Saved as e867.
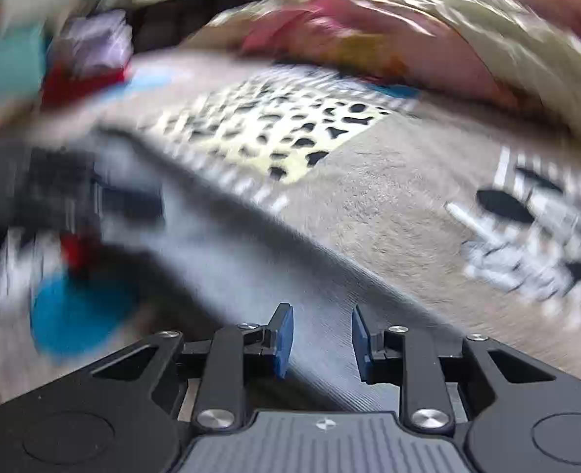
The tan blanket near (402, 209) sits 12.5 inches from the camera.
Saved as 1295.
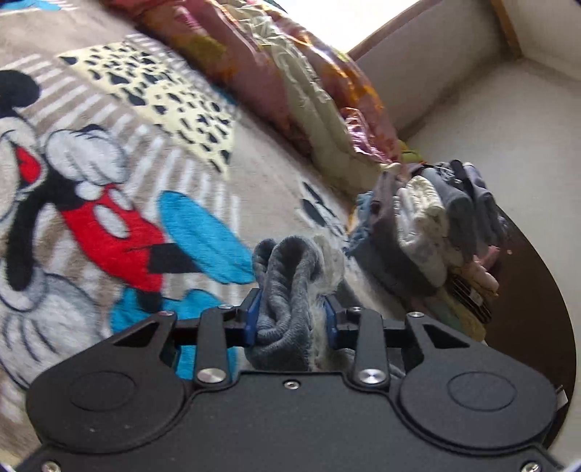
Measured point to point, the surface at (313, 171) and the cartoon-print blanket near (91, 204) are 25.1 inches apart.
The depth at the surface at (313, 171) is 29.1 inches.
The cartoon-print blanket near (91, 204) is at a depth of 6.0 inches.
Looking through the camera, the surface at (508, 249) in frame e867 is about 10.7 inches away.
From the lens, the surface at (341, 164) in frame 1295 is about 30.6 inches away.
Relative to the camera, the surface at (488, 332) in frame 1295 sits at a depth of 33.0 inches.
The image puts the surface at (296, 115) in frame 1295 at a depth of 27.0 inches.
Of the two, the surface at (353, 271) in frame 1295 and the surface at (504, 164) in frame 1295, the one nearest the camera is the surface at (353, 271) in frame 1295.
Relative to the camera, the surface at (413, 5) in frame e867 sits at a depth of 24.4 inches.
